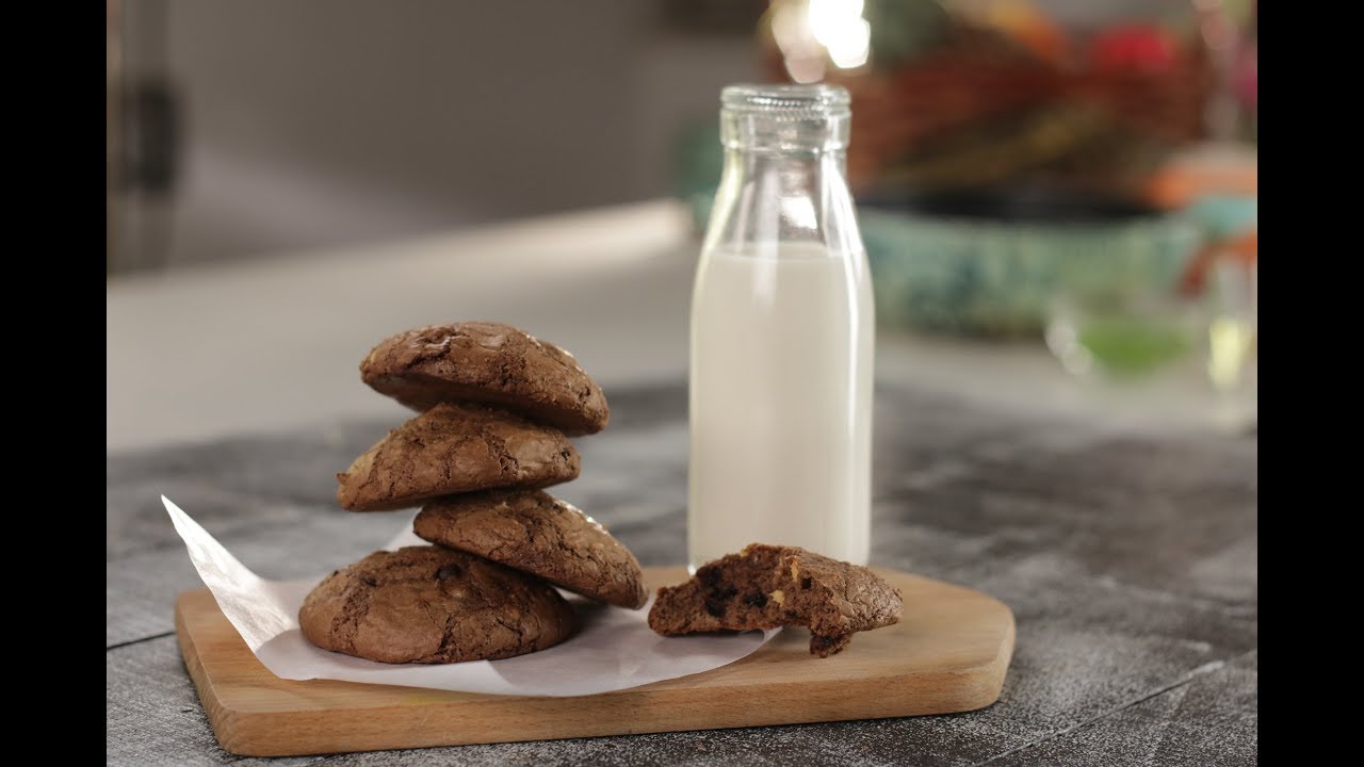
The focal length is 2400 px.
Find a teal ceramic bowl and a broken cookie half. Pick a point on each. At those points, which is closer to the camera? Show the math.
Teal ceramic bowl: pixel (1011, 258), depth ~ 145.9 cm
Broken cookie half: pixel (778, 598), depth ~ 73.3 cm
Depths: 73.3 < 145.9
Closer: broken cookie half
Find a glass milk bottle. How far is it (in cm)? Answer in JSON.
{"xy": [782, 335], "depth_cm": 79.0}
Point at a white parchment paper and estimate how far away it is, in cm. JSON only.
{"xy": [544, 670], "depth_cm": 71.8}
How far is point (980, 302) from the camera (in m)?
1.515
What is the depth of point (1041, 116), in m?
1.617
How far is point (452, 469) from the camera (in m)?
0.698
